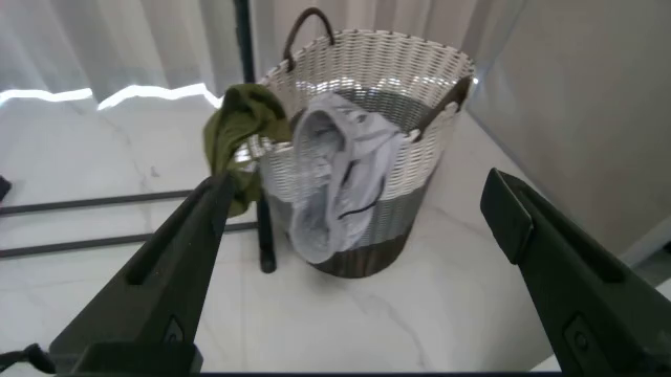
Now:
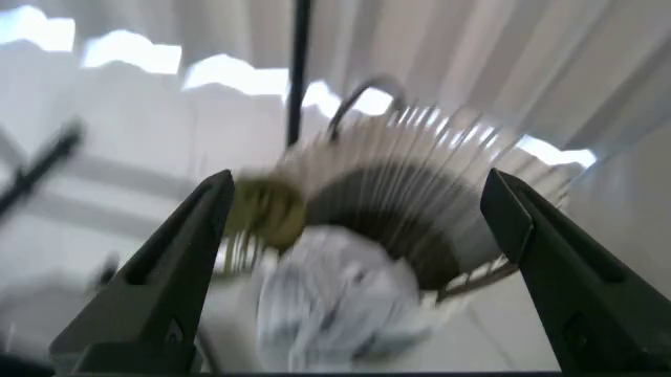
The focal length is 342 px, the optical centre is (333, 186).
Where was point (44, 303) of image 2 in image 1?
[43, 341]
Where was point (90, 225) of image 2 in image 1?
[61, 259]
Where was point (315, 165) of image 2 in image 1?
[283, 96]
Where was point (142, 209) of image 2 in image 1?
[111, 228]
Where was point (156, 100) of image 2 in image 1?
[79, 135]
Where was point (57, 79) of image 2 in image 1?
out of view
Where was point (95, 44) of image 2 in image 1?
out of view
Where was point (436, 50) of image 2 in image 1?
[330, 21]
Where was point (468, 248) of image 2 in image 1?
hidden
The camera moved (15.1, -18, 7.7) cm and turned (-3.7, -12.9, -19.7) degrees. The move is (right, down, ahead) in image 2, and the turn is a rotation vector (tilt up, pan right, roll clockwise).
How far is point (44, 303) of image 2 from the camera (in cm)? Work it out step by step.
Same point in image 1: (43, 341)
Lens distortion: too large to triangulate
Depth by eye ≈ 73.6 cm
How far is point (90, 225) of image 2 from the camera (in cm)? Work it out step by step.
Same point in image 1: (61, 259)
Lens distortion: too large to triangulate
Depth by eye ≈ 86.3 cm
